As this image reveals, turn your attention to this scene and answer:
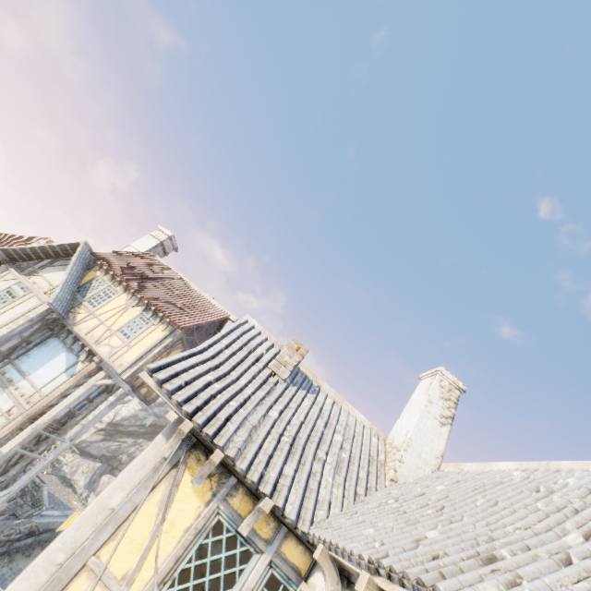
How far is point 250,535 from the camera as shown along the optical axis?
447 centimetres

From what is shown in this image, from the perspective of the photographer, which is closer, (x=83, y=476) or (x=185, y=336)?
(x=185, y=336)

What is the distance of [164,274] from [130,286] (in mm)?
2933

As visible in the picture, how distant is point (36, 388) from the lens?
473 inches

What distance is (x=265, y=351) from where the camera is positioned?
25.1 feet

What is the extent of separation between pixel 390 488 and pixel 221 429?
382 cm

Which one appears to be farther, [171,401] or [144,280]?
[144,280]

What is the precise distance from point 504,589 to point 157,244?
2051 centimetres

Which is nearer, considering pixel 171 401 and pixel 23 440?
pixel 171 401

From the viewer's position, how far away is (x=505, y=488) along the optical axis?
165 inches

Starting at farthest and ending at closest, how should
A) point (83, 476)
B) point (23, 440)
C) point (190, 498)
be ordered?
point (83, 476) → point (23, 440) → point (190, 498)

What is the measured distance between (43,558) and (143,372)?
249 cm

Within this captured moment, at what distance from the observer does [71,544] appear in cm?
395

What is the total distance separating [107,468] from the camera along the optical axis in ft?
129

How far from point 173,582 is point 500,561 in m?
4.12

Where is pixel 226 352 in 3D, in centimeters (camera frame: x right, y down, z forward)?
(-155, 128, 665)

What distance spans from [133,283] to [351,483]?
13468 mm

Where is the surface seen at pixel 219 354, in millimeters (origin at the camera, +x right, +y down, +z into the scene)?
(-1661, 1278, 6441)

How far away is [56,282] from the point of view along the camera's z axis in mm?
14125

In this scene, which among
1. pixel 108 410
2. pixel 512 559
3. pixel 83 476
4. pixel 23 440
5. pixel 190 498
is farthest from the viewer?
pixel 83 476

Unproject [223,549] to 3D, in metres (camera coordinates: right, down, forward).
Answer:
(-1.06, 3.73, 4.33)

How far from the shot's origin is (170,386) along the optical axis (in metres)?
4.80

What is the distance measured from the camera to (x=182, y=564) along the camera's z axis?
413 cm
